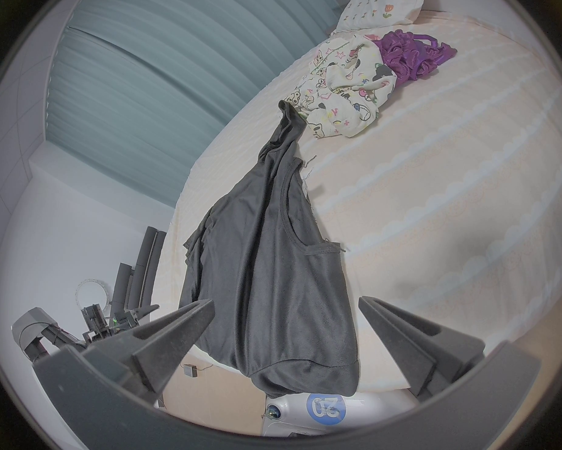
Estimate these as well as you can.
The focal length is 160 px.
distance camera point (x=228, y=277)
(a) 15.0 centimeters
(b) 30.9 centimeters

b

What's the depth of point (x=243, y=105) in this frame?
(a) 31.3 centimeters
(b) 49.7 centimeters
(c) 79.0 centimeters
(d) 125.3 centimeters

d

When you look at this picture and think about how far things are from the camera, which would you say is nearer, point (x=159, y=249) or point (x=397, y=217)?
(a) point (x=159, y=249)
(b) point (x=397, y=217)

b

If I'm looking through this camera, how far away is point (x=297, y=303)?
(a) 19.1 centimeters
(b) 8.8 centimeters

a

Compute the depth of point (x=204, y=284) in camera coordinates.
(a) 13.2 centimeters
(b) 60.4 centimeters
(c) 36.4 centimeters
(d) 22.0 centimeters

c

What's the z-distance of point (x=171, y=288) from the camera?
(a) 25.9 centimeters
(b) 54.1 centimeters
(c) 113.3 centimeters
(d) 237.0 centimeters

b

